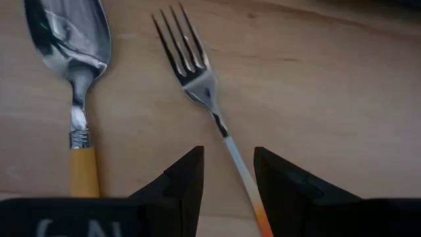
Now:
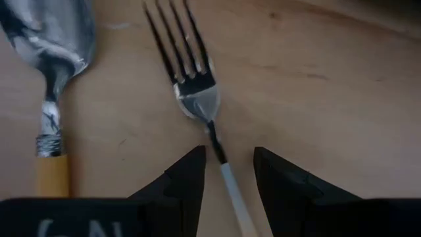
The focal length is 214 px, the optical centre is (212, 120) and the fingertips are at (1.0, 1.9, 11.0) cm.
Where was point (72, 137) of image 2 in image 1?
[96, 131]
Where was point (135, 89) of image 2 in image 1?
[147, 86]
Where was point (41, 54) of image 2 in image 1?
[68, 63]
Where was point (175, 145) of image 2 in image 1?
[187, 131]
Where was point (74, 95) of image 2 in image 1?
[97, 96]
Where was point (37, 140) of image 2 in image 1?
[70, 135]
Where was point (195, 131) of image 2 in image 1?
[201, 116]
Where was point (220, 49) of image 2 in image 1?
[213, 45]
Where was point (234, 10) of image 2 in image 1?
[220, 14]
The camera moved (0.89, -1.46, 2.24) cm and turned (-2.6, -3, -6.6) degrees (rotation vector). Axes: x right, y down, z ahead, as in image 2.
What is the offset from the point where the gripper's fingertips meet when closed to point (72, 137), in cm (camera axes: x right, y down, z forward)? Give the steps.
Match in image 1: (96, 131)
Lens distortion: small
With the camera's turn undone = (96, 131) rotated by (2.6, 3, 6.6) degrees = (110, 109)
Parallax in x = 110 - 72 = 38 px
Pixels from centre = 110 - 212 = -102 px
Depth = (focal length * move right - pixels from centre * move ahead) / parallax = (214 * 0.89 - (-102) * 2.24) / 38 = (190.46 - (-228.48)) / 38 = 418.94 / 38 = 11.0 cm
Right of the camera = (x - centre x) * depth / focal length = (72 - 212) * 11.0 / 214 = -7.2 cm
Down from the camera = (y - centre y) * depth / focal length = (137 - 120) * 11.0 / 214 = 0.9 cm
From the fingertips = (right, down, depth) - fingertips = (-7.2, 0.9, 11.0) - (1.0, 1.9, 11.0) = (-8.2, -1.0, 0.0) cm
Between the fingers? no
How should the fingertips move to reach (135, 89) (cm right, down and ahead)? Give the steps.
Match in image 1: (147, 86)
Lens distortion: small
With the camera's turn undone = (147, 86) rotated by (2.6, 3, 6.6) degrees = (163, 70)
Parallax in x = 163 - 135 = 28 px
Pixels from centre = 163 - 212 = -49 px
Depth = (focal length * move right - pixels from centre * move ahead) / parallax = (214 * 0.89 - (-49) * 2.24) / 28 = (190.46 - (-109.76)) / 28 = 300.22 / 28 = 10.7 cm
Right of the camera = (x - centre x) * depth / focal length = (135 - 212) * 10.7 / 214 = -3.9 cm
Down from the camera = (y - centre y) * depth / focal length = (89 - 120) * 10.7 / 214 = -1.6 cm
From the fingertips = (right, down, depth) - fingertips = (-3.9, -1.6, 10.7) - (1.0, 1.9, 11.0) = (-4.9, -3.5, -0.3) cm
Between the fingers? no
